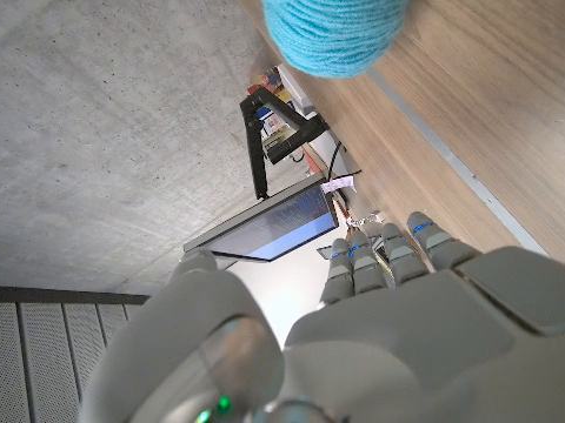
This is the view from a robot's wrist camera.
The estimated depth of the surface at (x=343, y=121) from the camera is 512 mm.
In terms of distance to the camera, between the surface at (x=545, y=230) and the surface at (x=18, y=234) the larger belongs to the surface at (x=18, y=234).
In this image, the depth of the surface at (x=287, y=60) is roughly 214 mm.
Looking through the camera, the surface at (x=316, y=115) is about 695 mm away.
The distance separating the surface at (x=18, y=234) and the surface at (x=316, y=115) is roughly 1330 mm.
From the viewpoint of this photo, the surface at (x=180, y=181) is 1419 mm away.
